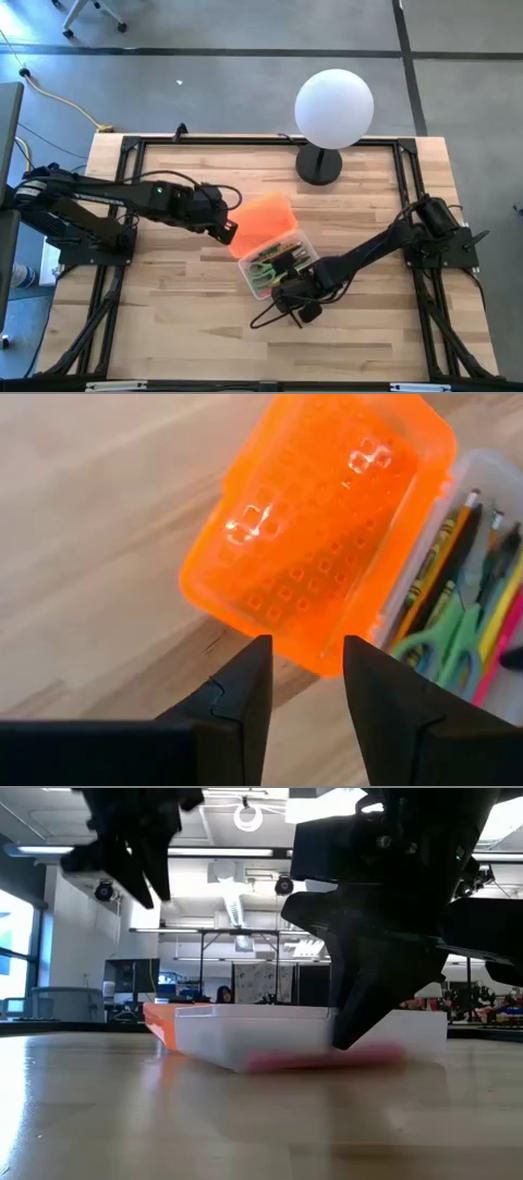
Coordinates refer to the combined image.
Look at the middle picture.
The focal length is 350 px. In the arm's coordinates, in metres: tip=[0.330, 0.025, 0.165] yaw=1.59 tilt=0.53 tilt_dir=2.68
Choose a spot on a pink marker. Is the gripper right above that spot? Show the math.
Pink marker: at (504, 639)
Spot straight below the gripper: (239, 641)
Error right in the image ~ 0.225 m
Error up in the image ~ 0.001 m
Image right, in the arm's axes = (cos(yaw), sin(yaw)) = (cos(1.59), sin(1.59)) = (-0.019, 1.000)
Image up, in the arm's axes = (-sin(yaw), cos(yaw)) = (-1.000, -0.019)
Move = error right * image right + error up * image up = 0.225 * (-0.019, 1.000) + 0.001 * (-1.000, -0.019) = (-0.005, 0.225) m
Goal = tip + move = (0.330, 0.025) + (-0.005, 0.225) = (0.325, 0.250) m
Length of the move = sqrt((-0.005)**2 + 0.225**2) = 0.225 m
Lined up (within 0.02 m)? 0.225 >= 0.02, so no
